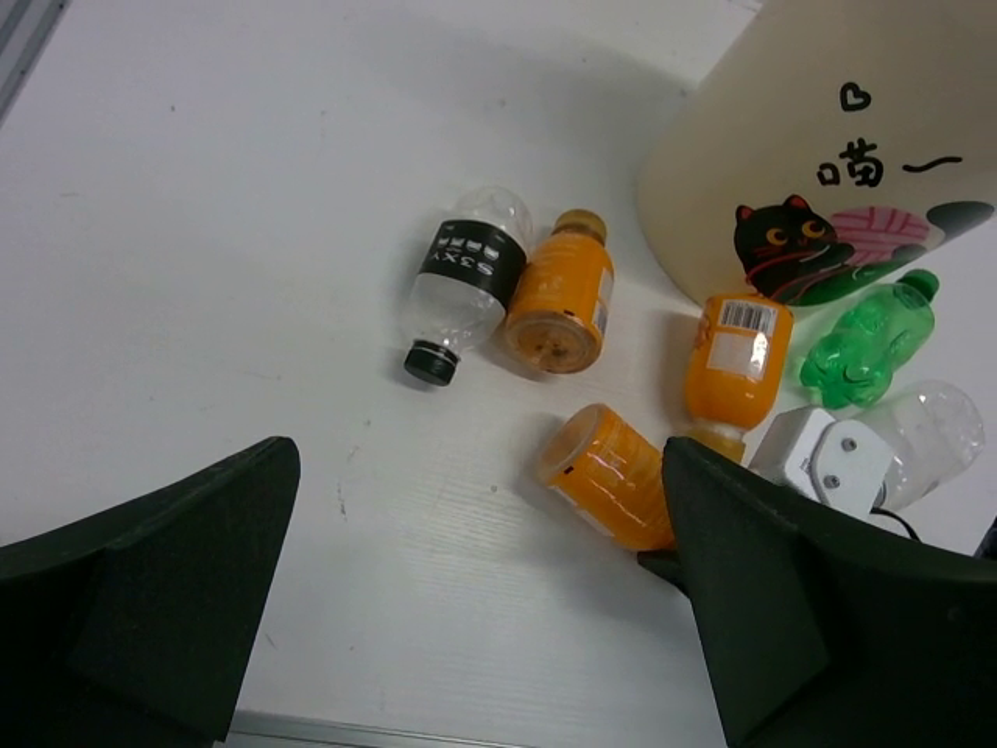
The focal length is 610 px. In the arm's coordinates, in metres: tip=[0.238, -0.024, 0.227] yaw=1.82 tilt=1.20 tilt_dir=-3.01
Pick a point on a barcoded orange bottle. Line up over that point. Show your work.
Barcoded orange bottle: at (597, 460)
Where the gripper would land: (388, 523)
Error right in the picture ≈ 0.111 m
Error up in the picture ≈ 0.032 m
Picture right, in the arm's axes = (cos(yaw), sin(yaw)) = (cos(1.82), sin(1.82)) = (-0.247, 0.969)
Picture up, in the arm's axes = (-sin(yaw), cos(yaw)) = (-0.969, -0.247)
Move = error right × picture right + error up × picture up = 0.111 × (-0.247, 0.969) + 0.032 × (-0.969, -0.247) = (-0.058, 0.100) m
Goal = tip + move = (0.238, -0.024) + (-0.058, 0.100) = (0.180, 0.076) m
Distance to move = √((-0.058)² + 0.100²) = 0.116 m
Lined up before the move (within 0.02 m)? 0.116 ≥ 0.02, so no
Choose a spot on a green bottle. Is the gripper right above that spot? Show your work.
Green bottle: at (852, 362)
Where the gripper would land: (388, 523)
Error right in the picture ≈ 0.337 m
Error up in the picture ≈ 0.119 m
Picture right, in the arm's axes = (cos(yaw), sin(yaw)) = (cos(1.82), sin(1.82)) = (-0.247, 0.969)
Picture up, in the arm's axes = (-sin(yaw), cos(yaw)) = (-0.969, -0.247)
Move = error right × picture right + error up × picture up = 0.337 × (-0.247, 0.969) + 0.119 × (-0.969, -0.247) = (-0.199, 0.297) m
Goal = tip + move = (0.238, -0.024) + (-0.199, 0.297) = (0.039, 0.273) m
Distance to move = √((-0.199)² + 0.297²) = 0.358 m
Lined up (within 0.02 m)? 0.358 ≥ 0.02, so no
